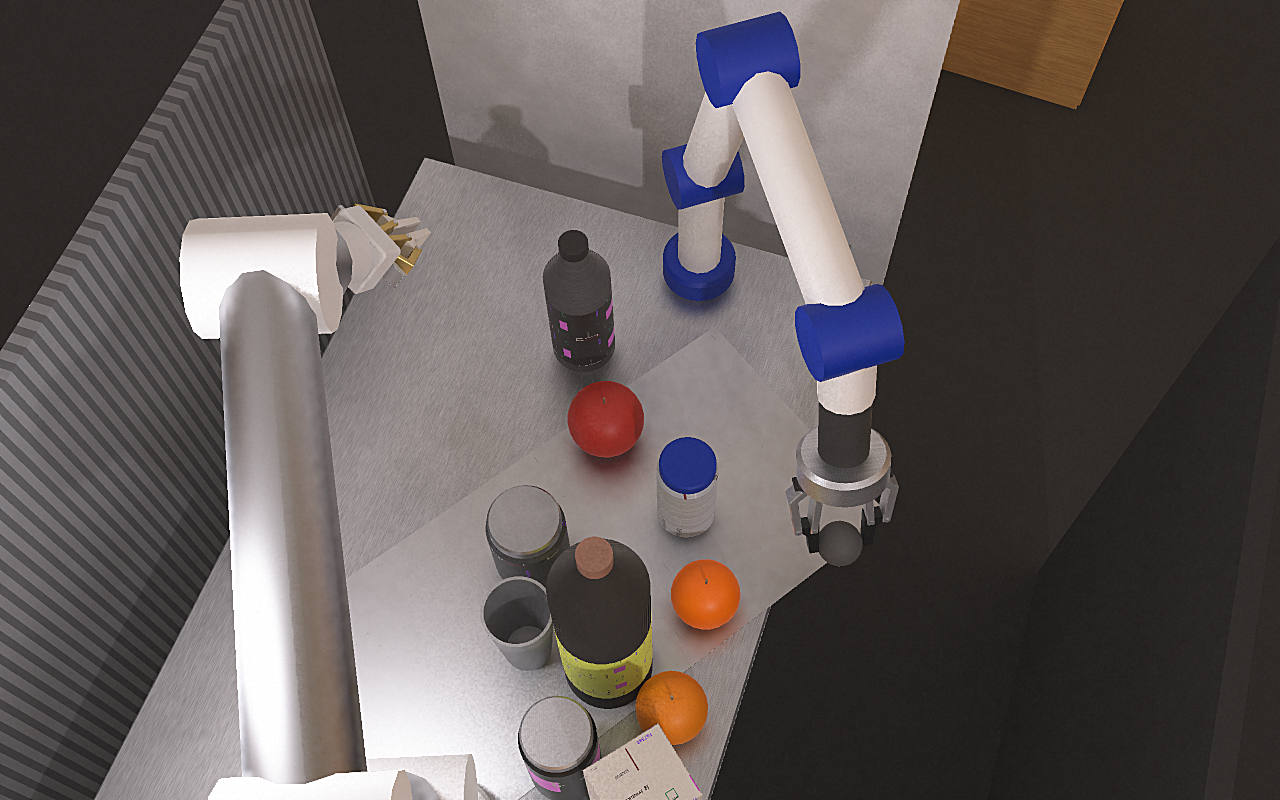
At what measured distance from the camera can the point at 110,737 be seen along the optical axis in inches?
59.34

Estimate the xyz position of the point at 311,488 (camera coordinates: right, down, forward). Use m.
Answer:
(-0.231, 0.062, 0.943)

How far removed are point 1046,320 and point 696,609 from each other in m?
1.225

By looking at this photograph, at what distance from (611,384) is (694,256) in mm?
183

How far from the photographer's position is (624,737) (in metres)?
1.305

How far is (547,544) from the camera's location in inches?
50.53

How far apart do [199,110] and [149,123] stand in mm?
60

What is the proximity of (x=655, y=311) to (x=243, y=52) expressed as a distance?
515mm

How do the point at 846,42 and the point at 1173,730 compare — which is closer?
the point at 1173,730

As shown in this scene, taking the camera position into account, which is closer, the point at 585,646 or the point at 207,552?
the point at 585,646

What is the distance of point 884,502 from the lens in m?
1.232

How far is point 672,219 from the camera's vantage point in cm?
171.1

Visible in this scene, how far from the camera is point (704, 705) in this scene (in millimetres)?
1269

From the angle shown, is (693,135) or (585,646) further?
(693,135)

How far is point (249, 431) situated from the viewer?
0.967 meters

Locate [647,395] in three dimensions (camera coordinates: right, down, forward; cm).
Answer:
(0.8, -0.5, 147.4)

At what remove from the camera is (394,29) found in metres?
2.615

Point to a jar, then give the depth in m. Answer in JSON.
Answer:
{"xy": [526, 532], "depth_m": 1.288}
